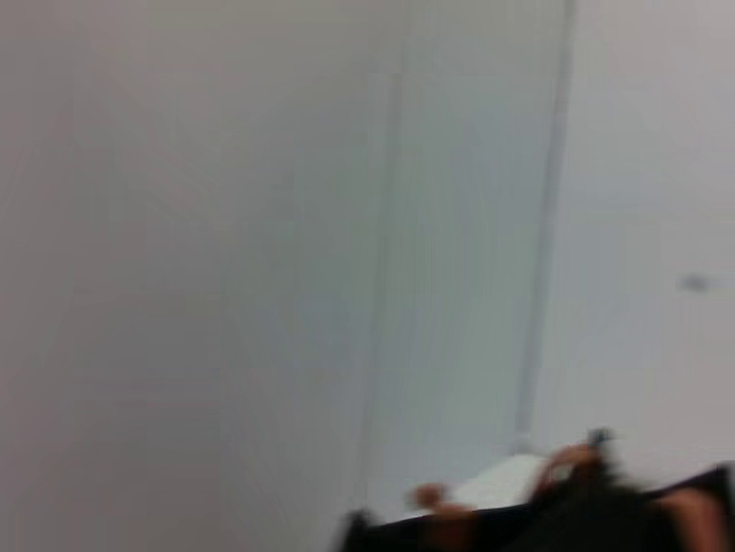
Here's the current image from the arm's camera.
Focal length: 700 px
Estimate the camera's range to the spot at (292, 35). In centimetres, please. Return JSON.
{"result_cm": 48.9}

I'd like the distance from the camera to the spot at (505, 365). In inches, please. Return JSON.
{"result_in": 30.5}

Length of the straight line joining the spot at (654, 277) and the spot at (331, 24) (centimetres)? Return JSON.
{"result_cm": 48.6}

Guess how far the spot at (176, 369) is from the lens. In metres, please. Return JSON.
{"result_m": 0.447}

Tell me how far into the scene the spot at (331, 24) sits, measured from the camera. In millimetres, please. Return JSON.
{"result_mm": 516}

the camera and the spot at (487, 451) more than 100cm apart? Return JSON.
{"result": false}

